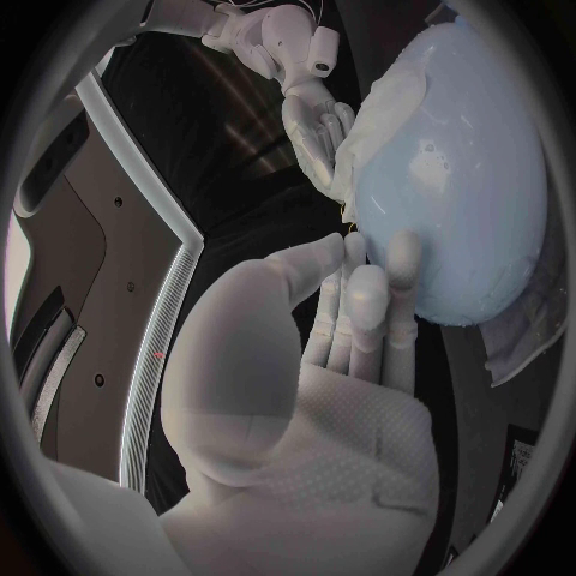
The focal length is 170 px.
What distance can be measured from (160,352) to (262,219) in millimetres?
1243

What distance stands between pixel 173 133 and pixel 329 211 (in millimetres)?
1187

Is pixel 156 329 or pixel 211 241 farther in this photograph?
pixel 211 241

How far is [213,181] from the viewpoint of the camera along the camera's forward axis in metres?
1.106

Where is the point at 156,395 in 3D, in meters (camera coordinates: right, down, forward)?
(-1.100, 0.707, 0.975)

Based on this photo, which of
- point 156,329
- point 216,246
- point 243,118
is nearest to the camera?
point 243,118

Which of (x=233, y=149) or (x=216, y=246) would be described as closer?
(x=233, y=149)

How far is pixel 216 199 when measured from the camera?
4.058ft

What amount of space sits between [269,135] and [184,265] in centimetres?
115.7

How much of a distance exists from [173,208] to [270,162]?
3.022 ft

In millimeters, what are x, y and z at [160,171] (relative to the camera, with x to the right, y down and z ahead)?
(-1091, -792, 984)

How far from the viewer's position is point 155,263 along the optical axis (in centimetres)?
106.3

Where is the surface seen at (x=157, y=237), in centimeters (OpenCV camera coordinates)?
(-108.3, -33.9, 106.1)

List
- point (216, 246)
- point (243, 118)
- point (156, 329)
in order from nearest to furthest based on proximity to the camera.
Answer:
point (243, 118) → point (156, 329) → point (216, 246)

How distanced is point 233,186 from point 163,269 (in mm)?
806

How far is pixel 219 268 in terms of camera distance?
1.252 m

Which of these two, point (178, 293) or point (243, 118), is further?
point (178, 293)

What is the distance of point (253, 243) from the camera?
1153 millimetres

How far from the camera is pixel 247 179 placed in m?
1.098

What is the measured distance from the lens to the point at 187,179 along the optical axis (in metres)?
1.075

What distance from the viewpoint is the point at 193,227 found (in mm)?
1410

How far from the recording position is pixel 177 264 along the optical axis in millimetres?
1267

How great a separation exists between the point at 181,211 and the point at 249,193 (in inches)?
26.71
